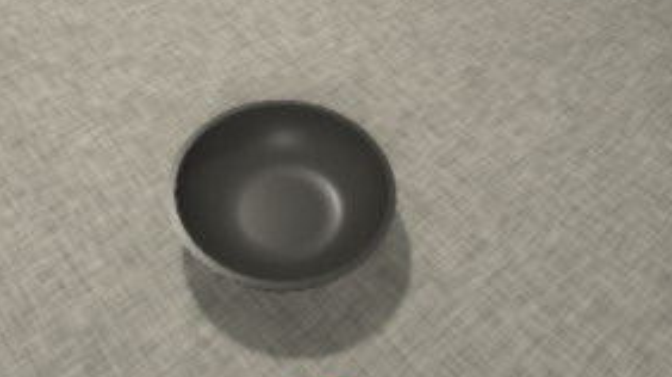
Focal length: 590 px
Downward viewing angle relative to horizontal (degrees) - 55°
